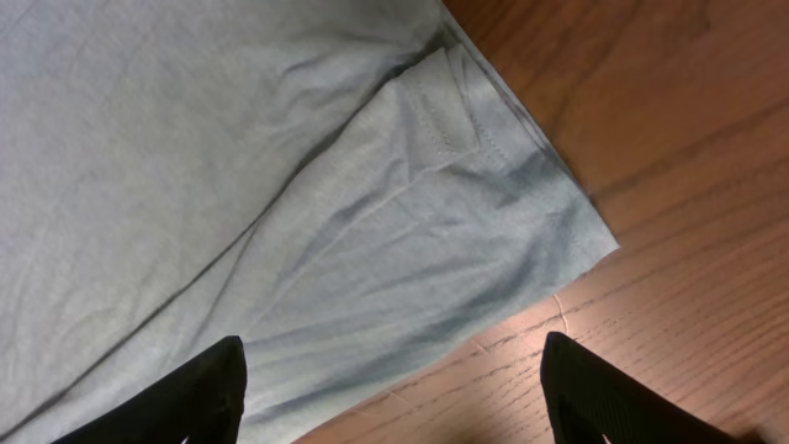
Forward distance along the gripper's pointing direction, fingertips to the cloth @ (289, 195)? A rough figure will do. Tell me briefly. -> 5 in.
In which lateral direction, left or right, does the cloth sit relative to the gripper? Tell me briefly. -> Easy: left.
